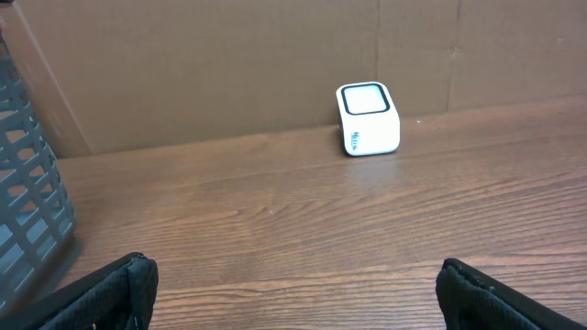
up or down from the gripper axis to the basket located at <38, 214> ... down
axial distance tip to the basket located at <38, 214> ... 17 centimeters
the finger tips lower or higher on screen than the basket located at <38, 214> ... lower
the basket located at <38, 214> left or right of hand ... left
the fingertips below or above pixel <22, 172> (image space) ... below
